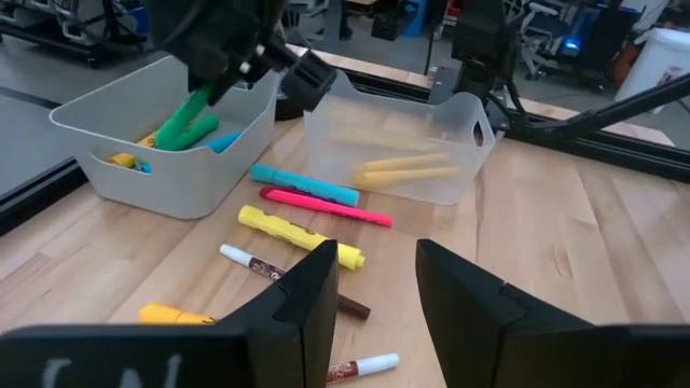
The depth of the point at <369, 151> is 367 millimetres.
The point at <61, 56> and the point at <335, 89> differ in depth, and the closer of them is the point at <335, 89>.
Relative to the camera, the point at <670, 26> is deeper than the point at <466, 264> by 2985 millimetres.
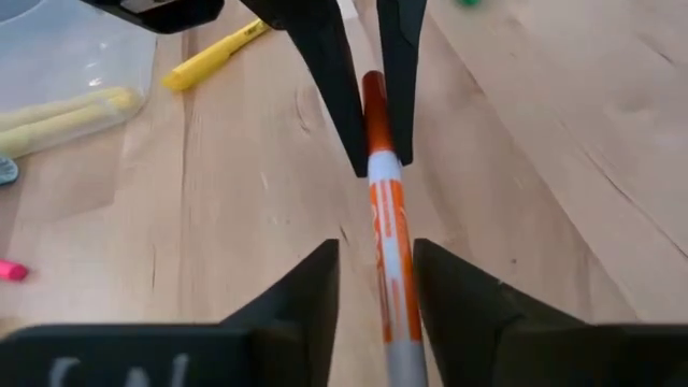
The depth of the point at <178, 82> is 249 millimetres.
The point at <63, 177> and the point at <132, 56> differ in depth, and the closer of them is the point at <63, 177>.
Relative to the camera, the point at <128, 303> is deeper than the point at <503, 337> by 115 millimetres.
